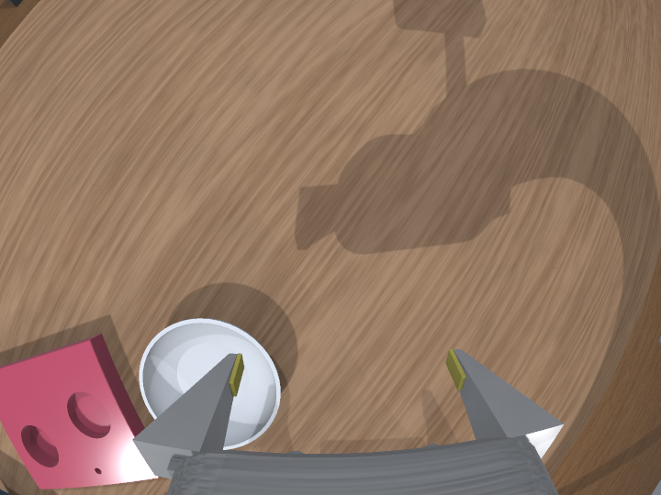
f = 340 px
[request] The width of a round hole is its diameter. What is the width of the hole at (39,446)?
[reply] 37 millimetres
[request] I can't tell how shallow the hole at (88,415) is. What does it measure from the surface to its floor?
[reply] 8 millimetres
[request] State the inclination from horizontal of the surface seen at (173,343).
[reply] 38 degrees
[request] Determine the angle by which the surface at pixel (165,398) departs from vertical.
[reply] 50 degrees
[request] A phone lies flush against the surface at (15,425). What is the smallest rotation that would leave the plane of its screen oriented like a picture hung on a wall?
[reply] 90 degrees
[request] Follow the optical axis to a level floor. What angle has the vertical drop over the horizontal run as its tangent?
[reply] 80 degrees
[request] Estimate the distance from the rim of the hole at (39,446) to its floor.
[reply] 15 millimetres
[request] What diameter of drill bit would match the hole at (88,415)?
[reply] 35 millimetres
